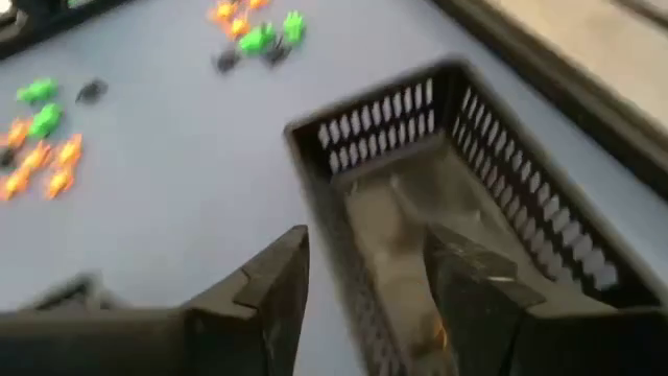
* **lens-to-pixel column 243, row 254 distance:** 8.6 inches.
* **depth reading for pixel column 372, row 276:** 7.5 inches.
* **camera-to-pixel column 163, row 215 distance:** 9.7 inches.
